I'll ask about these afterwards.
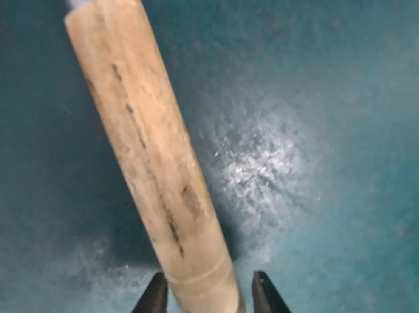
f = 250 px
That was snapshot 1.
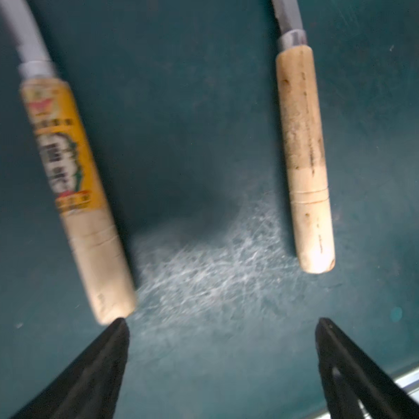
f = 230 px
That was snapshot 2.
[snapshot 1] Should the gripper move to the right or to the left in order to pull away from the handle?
right

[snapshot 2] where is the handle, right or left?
right

